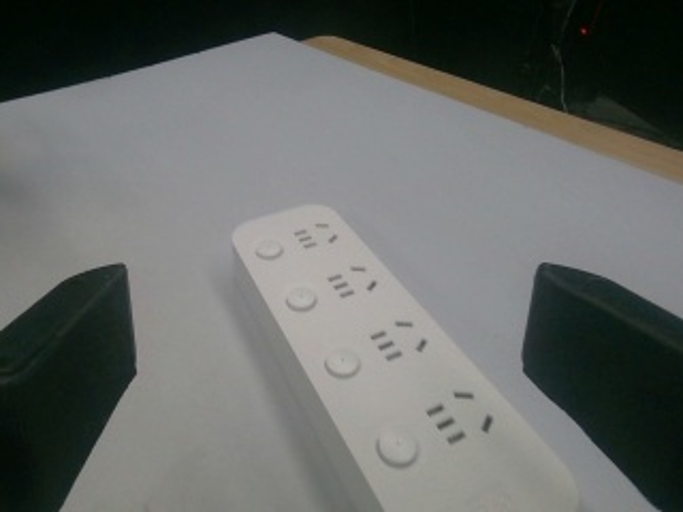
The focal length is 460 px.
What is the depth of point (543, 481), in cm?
15.7
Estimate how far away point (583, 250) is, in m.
0.29
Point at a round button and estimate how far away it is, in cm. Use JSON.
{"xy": [398, 444], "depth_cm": 16.8}
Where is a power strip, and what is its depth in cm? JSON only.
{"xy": [434, 449], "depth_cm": 16.7}
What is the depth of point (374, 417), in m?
0.18
